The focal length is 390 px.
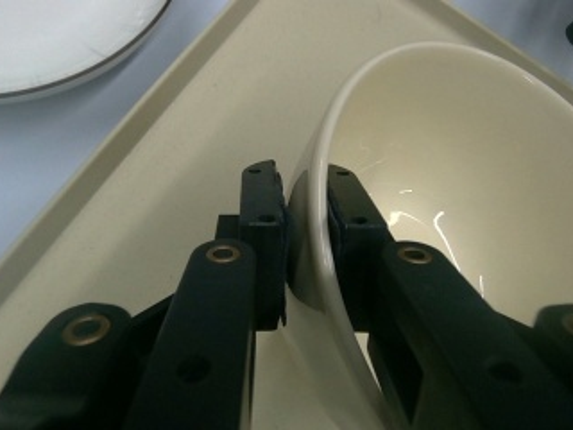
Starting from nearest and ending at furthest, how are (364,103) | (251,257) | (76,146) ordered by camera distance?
(251,257) < (364,103) < (76,146)

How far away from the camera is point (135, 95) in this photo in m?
0.187

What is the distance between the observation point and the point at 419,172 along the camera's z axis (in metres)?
0.148

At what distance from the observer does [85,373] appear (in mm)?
49

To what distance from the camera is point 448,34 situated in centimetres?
24.9

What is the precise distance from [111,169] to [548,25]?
0.308 m

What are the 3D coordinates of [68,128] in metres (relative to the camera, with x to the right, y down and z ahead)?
(-0.101, -0.040, 0.175)

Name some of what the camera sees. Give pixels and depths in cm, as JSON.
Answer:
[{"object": "tray", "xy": [160, 180], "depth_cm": 17.7}, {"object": "bowl", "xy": [464, 180], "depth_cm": 14.4}]

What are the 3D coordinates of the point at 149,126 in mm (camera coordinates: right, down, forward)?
(-65, -42, 181)

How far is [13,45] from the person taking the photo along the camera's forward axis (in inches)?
6.85

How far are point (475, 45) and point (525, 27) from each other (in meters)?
0.056

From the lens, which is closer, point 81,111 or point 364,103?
point 364,103

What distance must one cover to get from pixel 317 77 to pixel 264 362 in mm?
150

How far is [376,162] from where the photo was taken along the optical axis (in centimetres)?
14.7

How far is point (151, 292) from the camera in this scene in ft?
0.533

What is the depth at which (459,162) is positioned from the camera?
0.141 meters

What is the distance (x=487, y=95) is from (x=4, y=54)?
200 millimetres

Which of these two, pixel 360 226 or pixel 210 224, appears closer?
pixel 360 226
